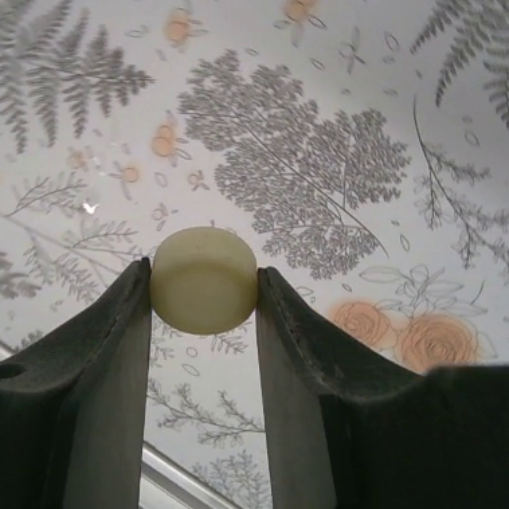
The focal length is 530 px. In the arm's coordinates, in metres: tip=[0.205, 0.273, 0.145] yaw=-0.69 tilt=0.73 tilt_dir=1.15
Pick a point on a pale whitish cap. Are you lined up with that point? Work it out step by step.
Pale whitish cap: pixel (204, 284)
Going straight down, the gripper lands at: (205, 275)
Gap right in the picture ≈ 0.003 m
Gap up in the picture ≈ 0.001 m
Picture right, in the arm's axes = (cos(yaw), sin(yaw)) = (cos(-0.69), sin(-0.69)) = (0.771, -0.637)
Picture up, in the arm's axes = (-sin(yaw), cos(yaw)) = (0.637, 0.771)
Move = gap right × picture right + gap up × picture up = 0.003 × (0.771, -0.637) + 0.001 × (0.637, 0.771) = (0.003, -0.001) m
Target = tip + move = (0.205, 0.273) + (0.003, -0.001) = (0.208, 0.272) m
Distance to move = √(0.003² + (-0.001)²) = 0.003 m
Lined up (within 0.02 m)? 0.003 < 0.02, so yes
